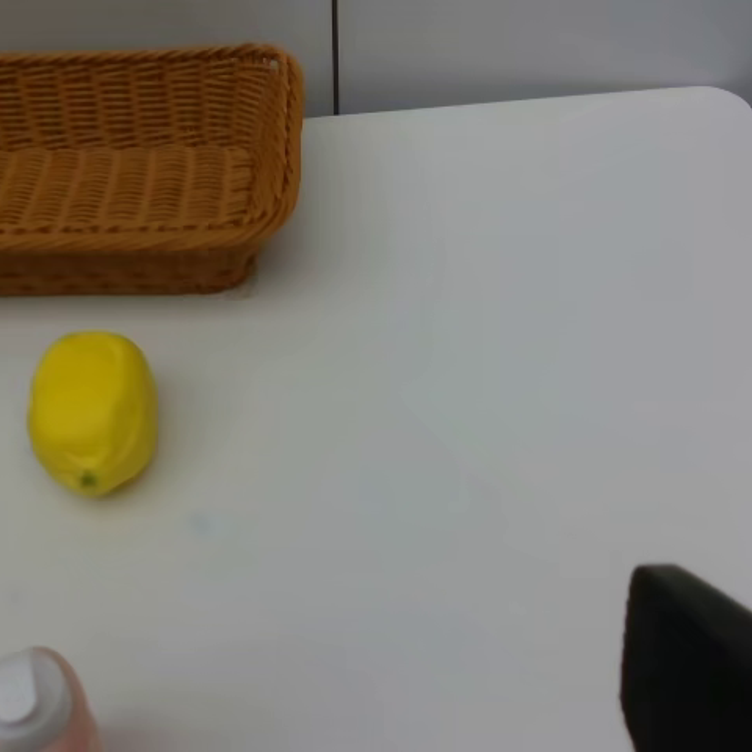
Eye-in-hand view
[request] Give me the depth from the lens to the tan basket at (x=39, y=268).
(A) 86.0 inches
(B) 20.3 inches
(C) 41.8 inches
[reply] B
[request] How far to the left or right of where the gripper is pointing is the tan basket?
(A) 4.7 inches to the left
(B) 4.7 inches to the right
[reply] A
